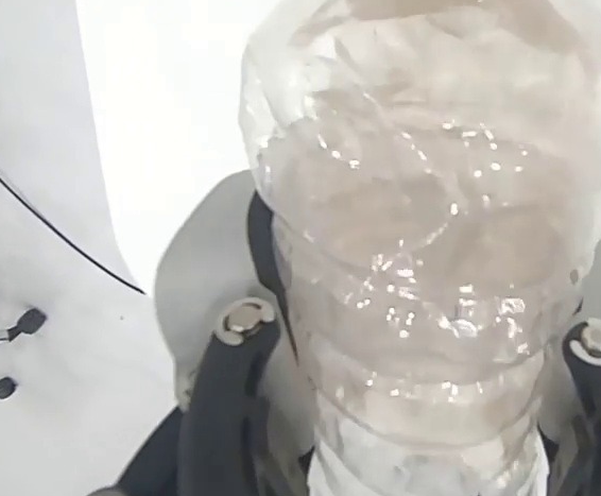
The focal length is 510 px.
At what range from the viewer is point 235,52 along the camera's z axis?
0.417 ft

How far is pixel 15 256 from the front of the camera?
1.335 metres

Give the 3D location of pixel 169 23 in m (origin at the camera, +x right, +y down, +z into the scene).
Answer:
(-0.032, -0.054, 0.130)

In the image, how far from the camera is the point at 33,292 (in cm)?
139.6

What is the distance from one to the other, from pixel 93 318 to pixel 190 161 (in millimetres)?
1314

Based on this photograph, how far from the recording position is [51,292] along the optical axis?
1.369 m

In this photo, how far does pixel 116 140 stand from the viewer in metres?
0.159

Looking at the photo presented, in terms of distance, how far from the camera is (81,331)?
4.686ft

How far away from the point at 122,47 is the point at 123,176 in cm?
4.1

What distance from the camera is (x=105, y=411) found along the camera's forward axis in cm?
162.2

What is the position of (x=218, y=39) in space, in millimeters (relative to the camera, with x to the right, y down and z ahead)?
(-20, -50, 127)

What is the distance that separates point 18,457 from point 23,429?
219 millimetres

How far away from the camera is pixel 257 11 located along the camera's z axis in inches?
4.66

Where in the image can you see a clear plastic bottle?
[446, 125]

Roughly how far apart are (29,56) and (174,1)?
991mm
